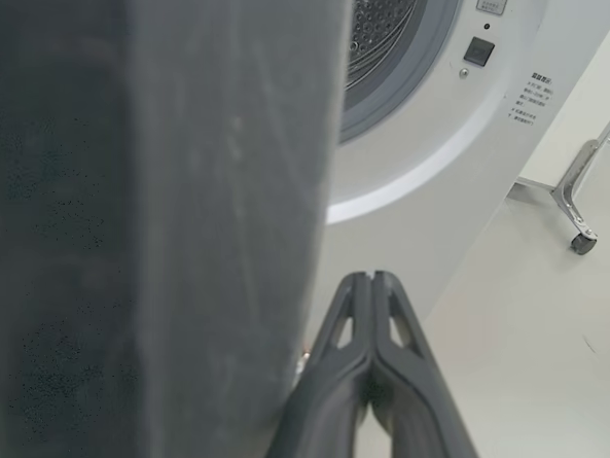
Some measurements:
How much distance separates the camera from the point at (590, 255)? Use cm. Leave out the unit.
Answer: 116.2
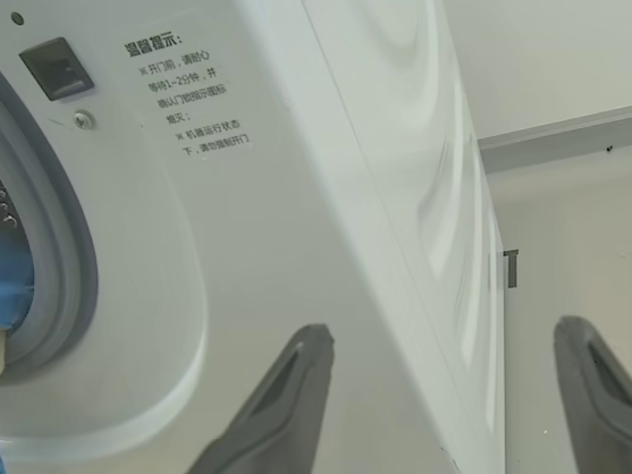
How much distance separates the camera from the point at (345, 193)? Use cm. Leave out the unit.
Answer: 24.9
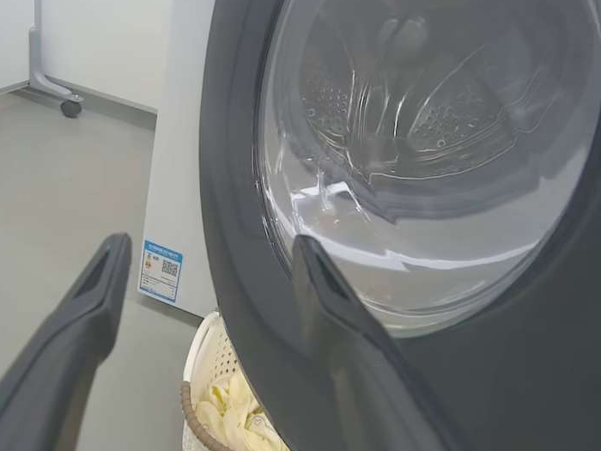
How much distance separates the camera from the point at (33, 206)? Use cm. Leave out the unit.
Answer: 78.6
